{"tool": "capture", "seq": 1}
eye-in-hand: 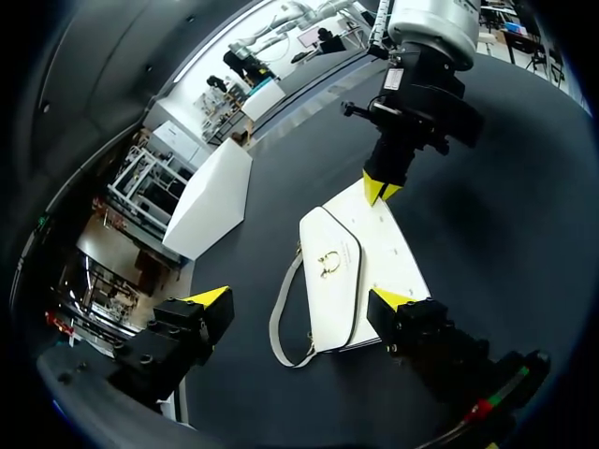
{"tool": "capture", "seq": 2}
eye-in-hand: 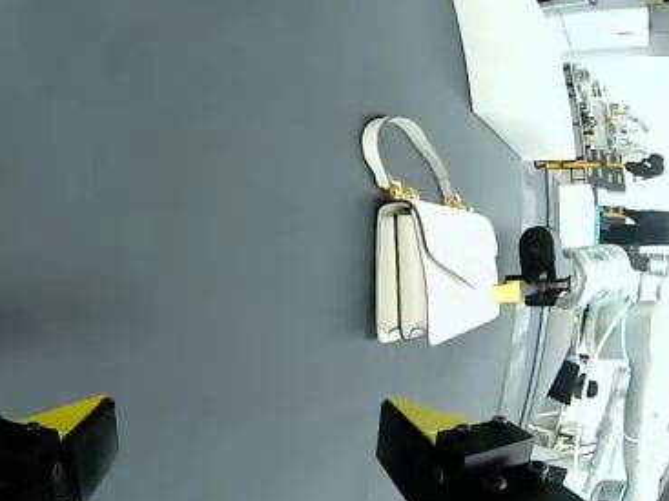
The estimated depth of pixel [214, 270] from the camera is 25 centimeters.
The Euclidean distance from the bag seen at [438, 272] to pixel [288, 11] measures 28 centimeters.
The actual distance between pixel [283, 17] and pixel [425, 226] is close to 23 centimeters.
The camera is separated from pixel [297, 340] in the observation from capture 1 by 26 centimeters.
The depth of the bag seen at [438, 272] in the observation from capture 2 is 37 centimeters.
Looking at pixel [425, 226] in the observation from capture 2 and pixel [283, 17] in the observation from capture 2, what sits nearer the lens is pixel [283, 17] in the observation from capture 2.
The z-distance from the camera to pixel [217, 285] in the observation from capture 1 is 47 centimeters.
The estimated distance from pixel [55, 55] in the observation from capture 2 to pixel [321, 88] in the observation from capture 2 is 22 centimeters.
